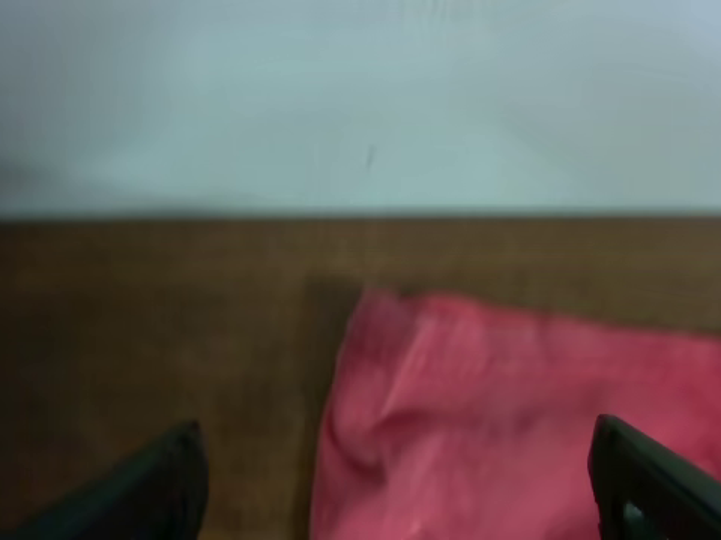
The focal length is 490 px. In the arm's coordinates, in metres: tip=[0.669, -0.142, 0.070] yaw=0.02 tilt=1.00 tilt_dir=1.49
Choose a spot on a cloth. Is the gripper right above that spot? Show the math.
Cloth: pixel (472, 390)
Spot straight below the gripper: (362, 486)
Error right in the picture ≈ 0.039 m
Error up in the picture ≈ 0.032 m
Picture right, in the arm's axes = (cos(yaw), sin(yaw)) = (cos(0.02), sin(0.02)) = (1.000, 0.020)
Picture up, in the arm's axes = (-sin(yaw), cos(yaw)) = (-0.020, 1.000)
Move = error right × picture right + error up × picture up = 0.039 × (1.000, 0.020) + 0.032 × (-0.020, 1.000) = (0.038, 0.033) m
New position = tip + move = (0.669, -0.142) + (0.038, 0.033) = (0.707, -0.109) m
Distance to move = √(0.038² + 0.033²) = 0.050 m
Lined up (within 0.02 m)? 0.050 ≥ 0.02, so no
